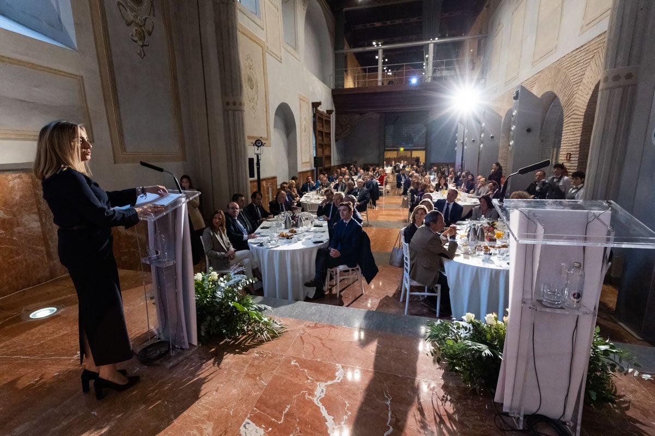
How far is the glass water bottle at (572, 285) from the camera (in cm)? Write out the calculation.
Edge pixels: (577, 261), (571, 308)
Real span ≈ 23.9 cm
Apparent span = √((577 − 571)² + (308 − 261)²) = 47 px
Focal length ≈ 310 px
Distance from the camera = focal length × real span ÷ apparent span = 310 × 23.9 ÷ 47 = 157.6 cm
